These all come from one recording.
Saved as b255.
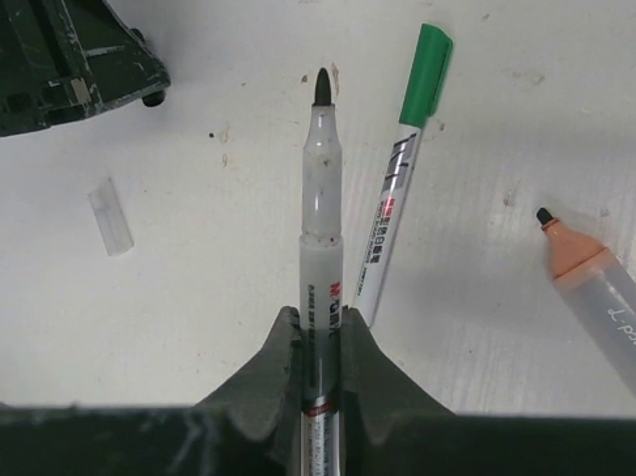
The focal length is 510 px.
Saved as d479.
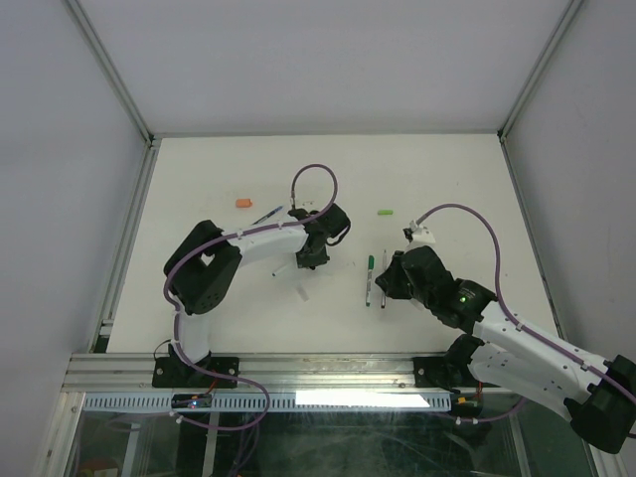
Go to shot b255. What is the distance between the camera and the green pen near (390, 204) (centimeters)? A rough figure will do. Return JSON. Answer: {"answer_cm": 22}
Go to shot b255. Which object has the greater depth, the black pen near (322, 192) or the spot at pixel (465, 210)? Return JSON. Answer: {"answer": "spot at pixel (465, 210)"}
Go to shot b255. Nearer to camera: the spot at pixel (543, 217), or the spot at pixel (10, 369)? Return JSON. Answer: {"answer": "spot at pixel (543, 217)"}
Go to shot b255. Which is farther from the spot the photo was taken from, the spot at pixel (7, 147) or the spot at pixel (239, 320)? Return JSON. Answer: {"answer": "spot at pixel (7, 147)"}
